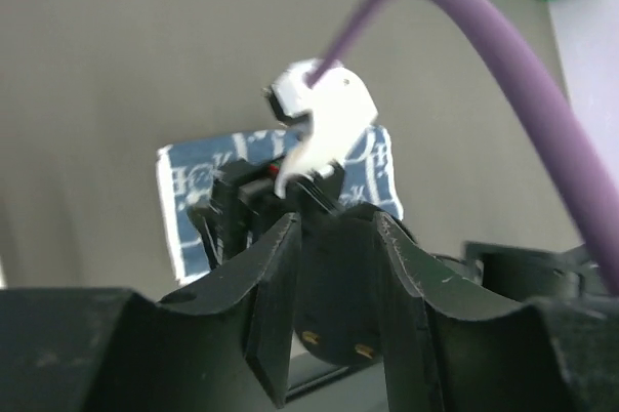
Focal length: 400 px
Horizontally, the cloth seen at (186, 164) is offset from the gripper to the left.
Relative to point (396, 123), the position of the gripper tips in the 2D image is lower.
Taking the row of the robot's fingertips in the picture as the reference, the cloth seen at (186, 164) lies above it.
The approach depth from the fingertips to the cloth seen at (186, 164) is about 6.1 inches.
